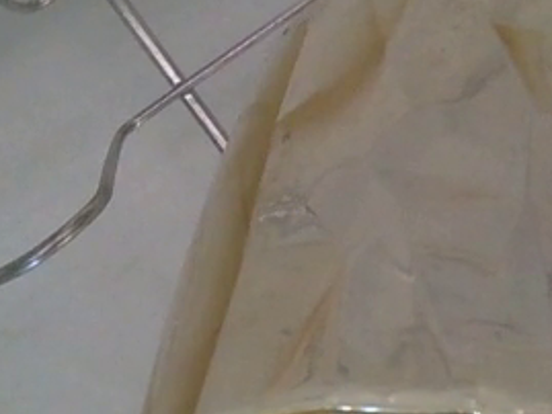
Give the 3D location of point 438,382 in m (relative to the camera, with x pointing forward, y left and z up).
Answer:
(0.059, -0.012, -0.013)

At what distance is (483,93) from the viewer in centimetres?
8.2

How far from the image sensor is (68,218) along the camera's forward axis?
205mm

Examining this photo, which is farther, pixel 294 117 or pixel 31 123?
pixel 31 123

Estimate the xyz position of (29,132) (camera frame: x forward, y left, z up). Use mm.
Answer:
(205, 56, 17)

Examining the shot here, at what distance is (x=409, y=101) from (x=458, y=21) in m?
0.015

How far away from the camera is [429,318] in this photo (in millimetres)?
63

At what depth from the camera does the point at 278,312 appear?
68 mm

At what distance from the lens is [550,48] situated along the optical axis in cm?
8.9

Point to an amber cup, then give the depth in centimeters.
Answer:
[448,312], 6.3 centimeters

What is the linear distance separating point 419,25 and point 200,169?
0.392ft

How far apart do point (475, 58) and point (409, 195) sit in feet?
0.072

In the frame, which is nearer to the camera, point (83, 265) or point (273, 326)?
point (273, 326)

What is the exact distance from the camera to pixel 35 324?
0.206 m

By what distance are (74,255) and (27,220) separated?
13mm

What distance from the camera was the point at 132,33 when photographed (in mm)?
205

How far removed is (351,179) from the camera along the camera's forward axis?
0.250ft
